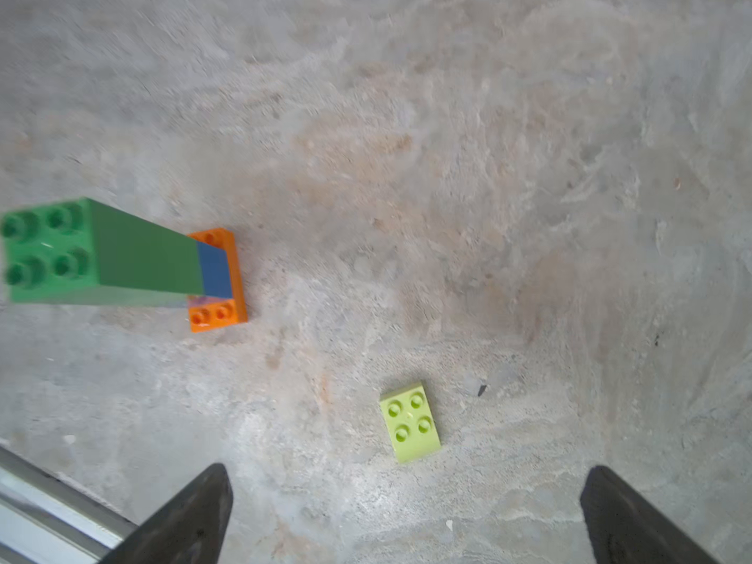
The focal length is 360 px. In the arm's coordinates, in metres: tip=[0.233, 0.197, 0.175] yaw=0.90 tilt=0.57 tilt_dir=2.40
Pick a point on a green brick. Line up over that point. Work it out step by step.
Green brick: pixel (84, 255)
Going straight down, the gripper lands at: (399, 373)
Gap right in the image ≈ -0.118 m
Gap up in the image ≈ 0.059 m
Image right, in the arm's axes = (cos(yaw), sin(yaw)) = (cos(0.90), sin(0.90)) = (0.622, 0.783)
Image up, in the arm's axes = (-sin(yaw), cos(yaw)) = (-0.783, 0.622)
Move = gap right × image right + gap up × image up = -0.118 × (0.622, 0.783) + 0.059 × (-0.783, 0.622) = (-0.120, -0.056) m
Target = tip + move = (0.233, 0.197) + (-0.120, -0.056) = (0.113, 0.141) m
Length of the move = √((-0.120)² + (-0.056)²) = 0.132 m
Lined up before the move (within 0.02 m)? 0.132 ≥ 0.02, so no
